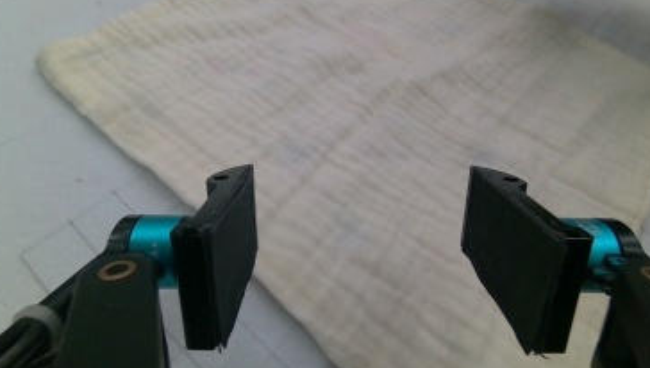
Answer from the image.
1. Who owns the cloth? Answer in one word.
Unknown
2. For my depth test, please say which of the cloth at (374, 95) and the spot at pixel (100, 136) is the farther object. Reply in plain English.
The cloth at (374, 95) is further.
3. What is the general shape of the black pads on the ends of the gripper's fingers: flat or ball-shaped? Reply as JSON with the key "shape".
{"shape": "flat"}
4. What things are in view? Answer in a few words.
Cream cloth, white surface, black-and-teal gripper fingers
